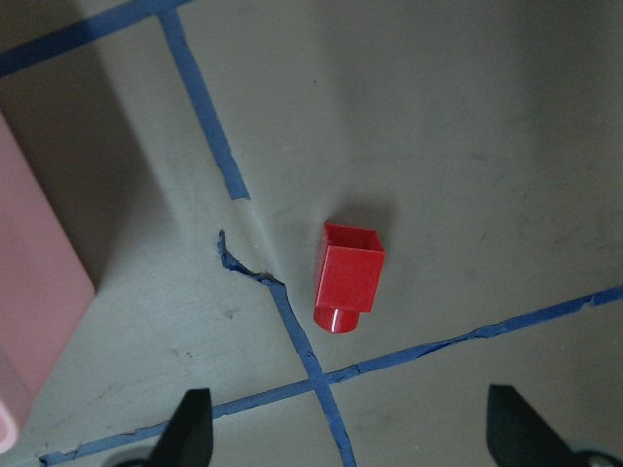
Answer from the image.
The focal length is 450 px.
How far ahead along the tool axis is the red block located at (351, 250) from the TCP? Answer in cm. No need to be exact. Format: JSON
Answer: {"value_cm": 8}
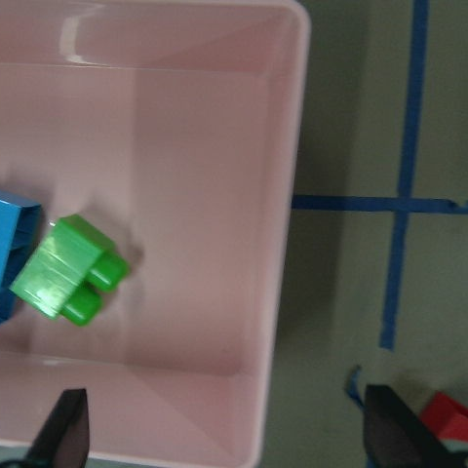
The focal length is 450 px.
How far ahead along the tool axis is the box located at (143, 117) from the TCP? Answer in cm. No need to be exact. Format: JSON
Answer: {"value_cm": 18}
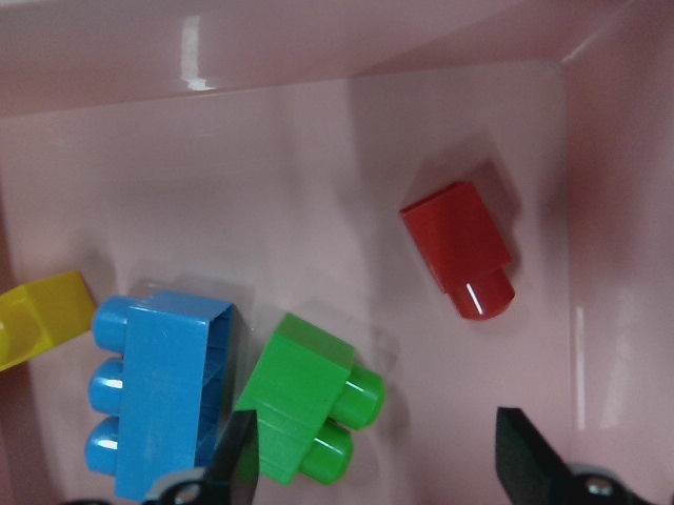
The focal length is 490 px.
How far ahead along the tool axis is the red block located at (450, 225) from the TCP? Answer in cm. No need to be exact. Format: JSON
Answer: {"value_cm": 6}
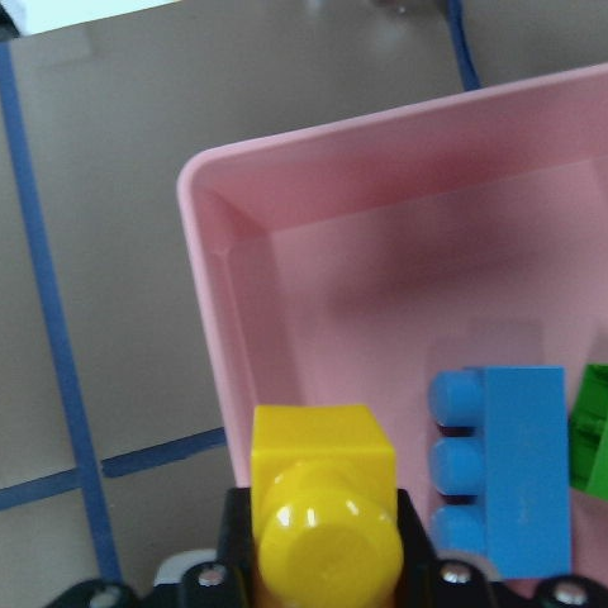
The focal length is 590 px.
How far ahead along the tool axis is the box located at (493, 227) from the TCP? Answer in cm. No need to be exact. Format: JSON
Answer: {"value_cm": 17}
